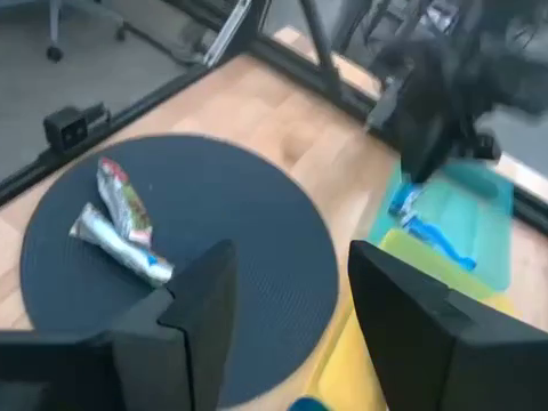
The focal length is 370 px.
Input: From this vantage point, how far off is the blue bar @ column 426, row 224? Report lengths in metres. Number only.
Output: 0.578
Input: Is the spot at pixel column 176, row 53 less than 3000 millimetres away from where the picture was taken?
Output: Yes.
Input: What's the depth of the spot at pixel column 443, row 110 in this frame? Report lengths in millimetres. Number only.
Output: 345
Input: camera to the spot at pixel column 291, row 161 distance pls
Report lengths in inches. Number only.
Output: 24.2
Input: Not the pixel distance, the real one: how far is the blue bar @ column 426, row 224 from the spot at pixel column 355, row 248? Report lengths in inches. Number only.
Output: 20.5
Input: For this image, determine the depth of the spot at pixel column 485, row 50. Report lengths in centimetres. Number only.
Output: 35.0
